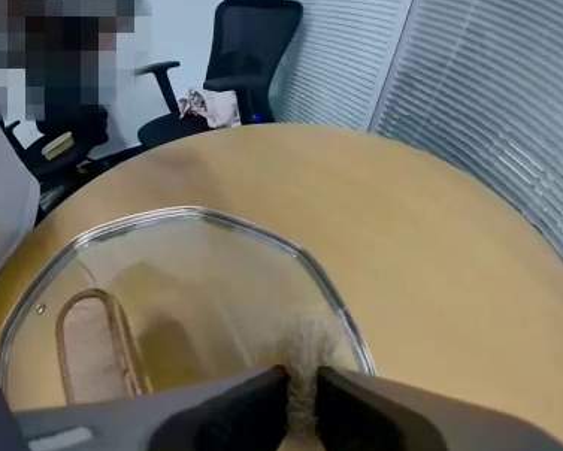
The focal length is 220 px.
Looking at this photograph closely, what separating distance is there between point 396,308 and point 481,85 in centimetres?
62.6

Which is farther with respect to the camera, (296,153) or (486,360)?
(296,153)

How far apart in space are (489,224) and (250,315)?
0.428m

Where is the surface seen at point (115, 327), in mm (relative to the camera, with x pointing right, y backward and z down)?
(-78, -86, 44)

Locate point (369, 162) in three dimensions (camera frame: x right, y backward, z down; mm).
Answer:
(152, -375, -114)

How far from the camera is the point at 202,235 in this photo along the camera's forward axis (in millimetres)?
218

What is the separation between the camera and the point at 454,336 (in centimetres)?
16.5

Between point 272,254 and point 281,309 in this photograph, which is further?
point 272,254

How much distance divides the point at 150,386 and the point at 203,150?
1.009ft

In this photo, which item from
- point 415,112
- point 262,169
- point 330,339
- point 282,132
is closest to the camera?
point 330,339

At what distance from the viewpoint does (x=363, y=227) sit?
10.03 inches

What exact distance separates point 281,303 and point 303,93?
3.533 ft

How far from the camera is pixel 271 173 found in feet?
1.004

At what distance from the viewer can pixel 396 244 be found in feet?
0.794

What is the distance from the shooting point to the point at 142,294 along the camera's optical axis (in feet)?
0.553

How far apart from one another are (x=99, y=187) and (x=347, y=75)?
33.83 inches

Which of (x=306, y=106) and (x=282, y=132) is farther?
(x=306, y=106)

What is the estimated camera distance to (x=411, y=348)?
157mm

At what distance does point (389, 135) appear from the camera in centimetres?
71.1

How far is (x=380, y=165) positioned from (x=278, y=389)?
1.256 feet

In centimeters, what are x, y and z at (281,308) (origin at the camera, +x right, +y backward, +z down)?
(-0.1, -17.4, 6.7)

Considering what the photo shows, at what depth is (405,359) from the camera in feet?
0.493

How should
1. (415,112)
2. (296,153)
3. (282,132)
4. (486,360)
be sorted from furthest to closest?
(415,112) > (282,132) > (296,153) > (486,360)
